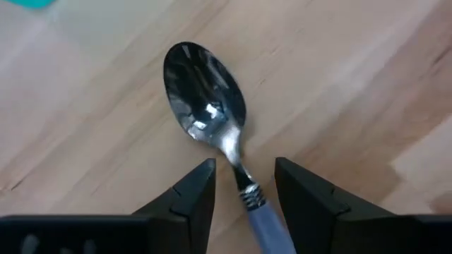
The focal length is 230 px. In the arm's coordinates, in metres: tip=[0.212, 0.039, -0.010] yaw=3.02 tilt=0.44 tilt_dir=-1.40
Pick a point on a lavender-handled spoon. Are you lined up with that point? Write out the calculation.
Lavender-handled spoon: pixel (211, 121)
Spot straight below the gripper: (248, 168)
Error right in the image ≈ -0.018 m
Error up in the image ≈ 0.023 m
Image right, in the arm's axes = (cos(yaw), sin(yaw)) = (cos(3.02), sin(3.02)) = (-0.993, 0.121)
Image up, in the arm's axes = (-sin(yaw), cos(yaw)) = (-0.121, -0.993)
Move = error right · image right + error up · image up = -0.018 · (-0.993, 0.121) + 0.023 · (-0.121, -0.993) = (0.015, -0.025) m
New position = tip + move = (0.212, 0.039) + (0.015, -0.025) = (0.227, 0.014) m
Length of the move = √(0.015² + (-0.025)²) = 0.029 m
Lined up (within 0.02 m)? 0.029 ≥ 0.02, so no
